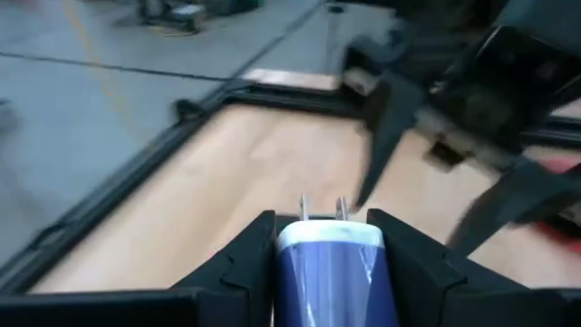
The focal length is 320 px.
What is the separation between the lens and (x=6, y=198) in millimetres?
1680

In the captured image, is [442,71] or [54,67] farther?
[54,67]

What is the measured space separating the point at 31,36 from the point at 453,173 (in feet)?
17.586

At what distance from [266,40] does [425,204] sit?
3.396 meters

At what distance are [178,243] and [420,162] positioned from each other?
13.98 inches

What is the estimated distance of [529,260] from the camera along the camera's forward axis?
33.2 centimetres

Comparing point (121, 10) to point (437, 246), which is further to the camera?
point (121, 10)

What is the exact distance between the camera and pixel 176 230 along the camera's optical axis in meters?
0.395

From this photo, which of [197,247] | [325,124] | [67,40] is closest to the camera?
[197,247]

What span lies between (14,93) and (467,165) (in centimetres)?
357.1

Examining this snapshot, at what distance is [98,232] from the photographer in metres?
0.399

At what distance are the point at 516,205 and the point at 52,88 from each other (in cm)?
352.8

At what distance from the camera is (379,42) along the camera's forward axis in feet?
0.665

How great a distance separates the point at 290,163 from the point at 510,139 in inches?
13.07

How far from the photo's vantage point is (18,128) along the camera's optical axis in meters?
2.251

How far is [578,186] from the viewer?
6.04 inches

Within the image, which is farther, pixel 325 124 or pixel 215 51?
pixel 215 51

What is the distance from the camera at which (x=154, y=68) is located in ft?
9.901

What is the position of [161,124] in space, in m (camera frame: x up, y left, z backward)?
(0.274, 0.902, -2.200)

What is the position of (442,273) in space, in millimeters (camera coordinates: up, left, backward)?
(-22, -30, -62)

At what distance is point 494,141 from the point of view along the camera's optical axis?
0.182m

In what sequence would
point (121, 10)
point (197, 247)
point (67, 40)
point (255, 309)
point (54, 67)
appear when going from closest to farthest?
point (255, 309) → point (197, 247) → point (54, 67) → point (67, 40) → point (121, 10)

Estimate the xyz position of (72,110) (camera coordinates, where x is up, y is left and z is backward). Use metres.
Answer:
(0.411, 1.691, -2.435)
